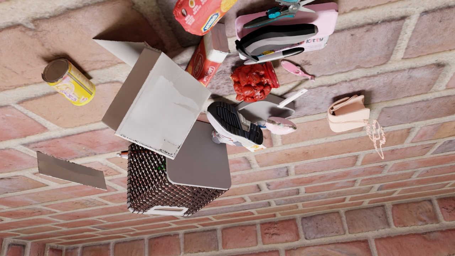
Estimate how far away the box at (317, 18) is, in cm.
68.6
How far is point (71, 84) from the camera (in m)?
0.706
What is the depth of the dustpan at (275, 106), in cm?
95.8
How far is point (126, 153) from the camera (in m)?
1.183
